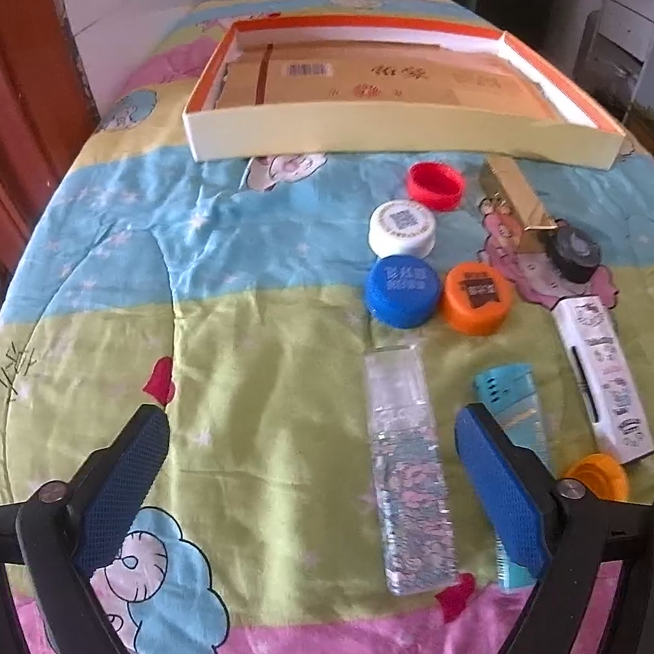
Is the blue cap near column 401, row 287 small enough across to fit a 50 millimetres opening? Yes
Along the viewing direction, how far away is the orange-rimmed box? Measure in millimeters. 193 millimetres
